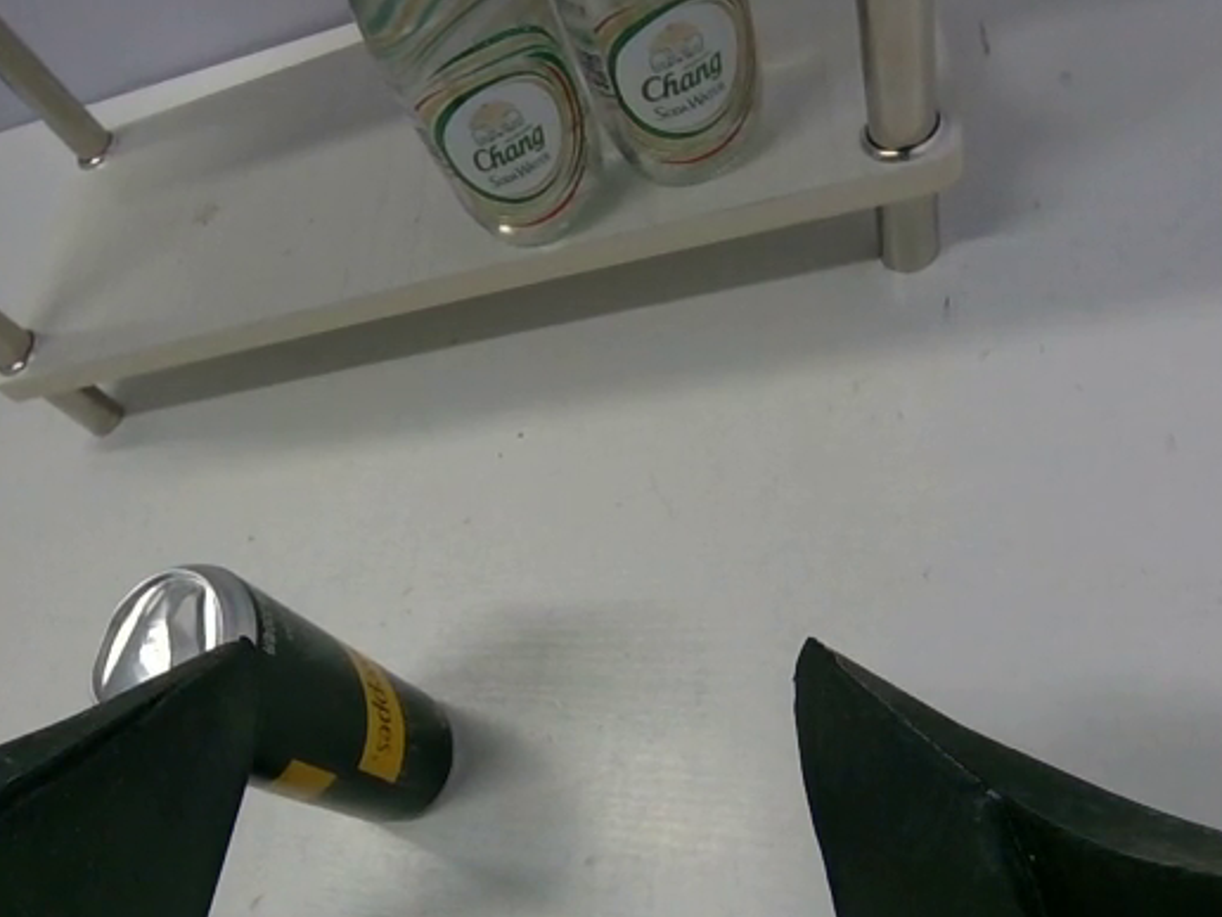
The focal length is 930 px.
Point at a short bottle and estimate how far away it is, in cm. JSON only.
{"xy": [666, 55], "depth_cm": 32.3}
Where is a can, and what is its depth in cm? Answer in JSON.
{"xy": [356, 742], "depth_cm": 30.9}
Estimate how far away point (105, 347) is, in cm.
48.2
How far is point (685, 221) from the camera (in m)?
0.375
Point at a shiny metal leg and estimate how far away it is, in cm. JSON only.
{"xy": [72, 119], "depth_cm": 55.2}
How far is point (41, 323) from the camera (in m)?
0.513
